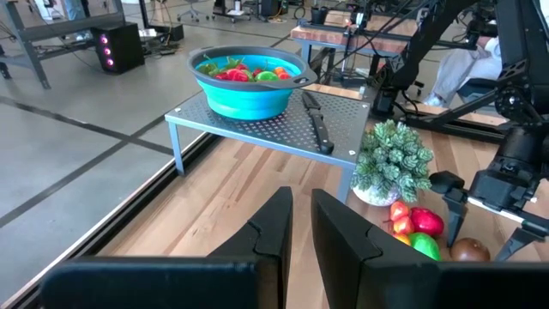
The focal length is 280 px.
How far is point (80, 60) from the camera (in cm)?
355.2
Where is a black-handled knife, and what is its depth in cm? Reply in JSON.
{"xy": [311, 106], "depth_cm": 50.9}
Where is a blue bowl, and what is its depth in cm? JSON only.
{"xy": [249, 101], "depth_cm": 41.5}
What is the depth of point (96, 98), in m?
2.76
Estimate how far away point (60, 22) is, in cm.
296.9
